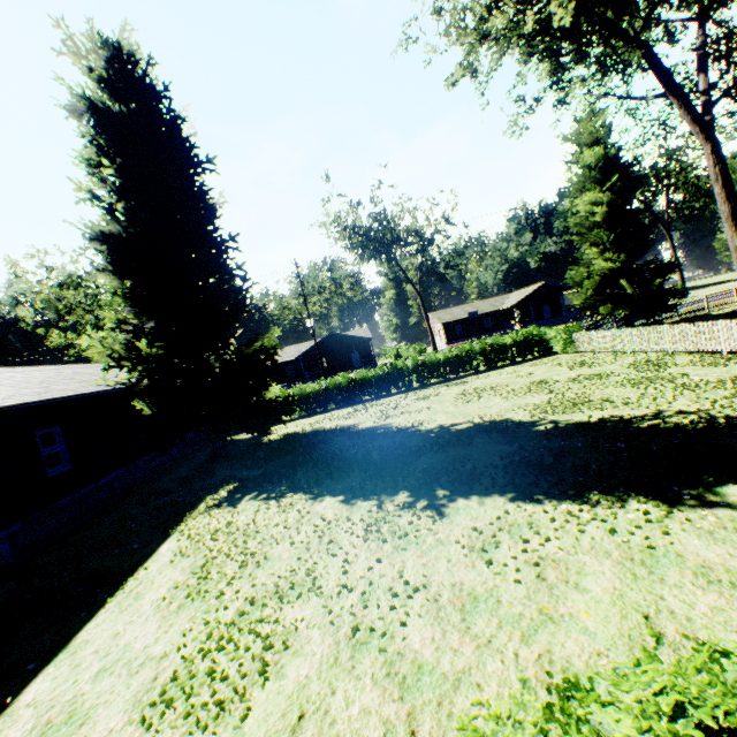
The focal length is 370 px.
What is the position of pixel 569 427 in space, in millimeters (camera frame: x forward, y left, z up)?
(10805, -5892, -1739)

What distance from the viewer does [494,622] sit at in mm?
4617

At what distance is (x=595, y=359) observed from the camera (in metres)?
20.3

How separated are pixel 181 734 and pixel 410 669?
2669mm

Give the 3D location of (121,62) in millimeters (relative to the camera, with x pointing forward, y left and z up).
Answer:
(16250, 10893, 13482)

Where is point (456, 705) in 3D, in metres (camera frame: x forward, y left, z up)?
(3.72, -0.89, -3.40)

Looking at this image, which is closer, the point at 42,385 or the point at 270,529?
the point at 270,529

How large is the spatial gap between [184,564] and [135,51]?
68.1ft

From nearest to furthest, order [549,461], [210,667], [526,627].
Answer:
[526,627] → [210,667] → [549,461]

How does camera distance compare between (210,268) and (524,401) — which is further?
(210,268)

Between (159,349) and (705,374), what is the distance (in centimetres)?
2021

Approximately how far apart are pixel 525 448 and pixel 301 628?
7043 millimetres

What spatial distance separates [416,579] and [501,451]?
542 centimetres

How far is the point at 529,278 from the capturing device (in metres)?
71.2

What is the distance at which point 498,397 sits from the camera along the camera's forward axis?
1691cm

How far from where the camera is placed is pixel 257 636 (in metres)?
5.36

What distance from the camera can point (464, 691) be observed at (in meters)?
3.85

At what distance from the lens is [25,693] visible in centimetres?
538

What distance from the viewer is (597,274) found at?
27.2 meters

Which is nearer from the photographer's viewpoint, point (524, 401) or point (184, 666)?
point (184, 666)

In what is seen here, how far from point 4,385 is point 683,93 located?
27.6m

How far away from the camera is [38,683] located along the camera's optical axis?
5.53 m

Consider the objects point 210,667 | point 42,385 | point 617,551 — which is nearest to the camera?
point 210,667
